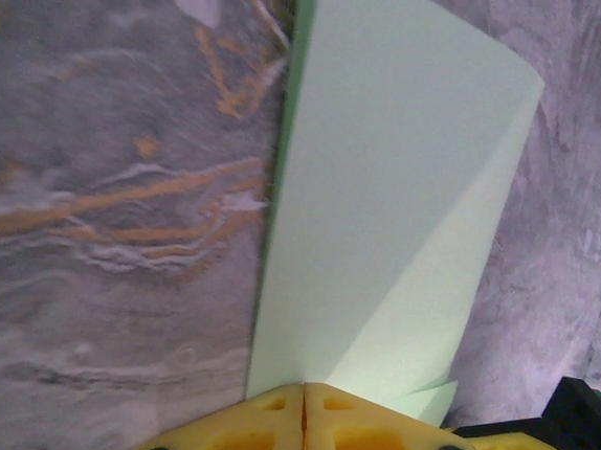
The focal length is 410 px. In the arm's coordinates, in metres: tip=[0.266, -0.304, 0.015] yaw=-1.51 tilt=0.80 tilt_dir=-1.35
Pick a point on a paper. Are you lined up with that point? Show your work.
Paper: pixel (409, 112)
Spot straight below the gripper: (296, 403)
Gap right in the picture ≈ 0.030 m
Gap up in the picture ≈ 0.062 m
Picture right, in the arm's axes = (cos(yaw), sin(yaw)) = (cos(-1.51), sin(-1.51)) = (0.061, -0.998)
Picture up, in the arm's axes = (-sin(yaw), cos(yaw)) = (0.998, 0.061)
Move = gap right × picture right + gap up × picture up = 0.030 × (0.061, -0.998) + 0.062 × (0.998, 0.061) = (0.064, -0.026) m
New position = tip + move = (0.266, -0.304) + (0.064, -0.026) = (0.330, -0.330) m
Length of the move = √(0.064² + (-0.026)²) = 0.069 m
Lined up (within 0.02 m)? 0.069 ≥ 0.02, so no
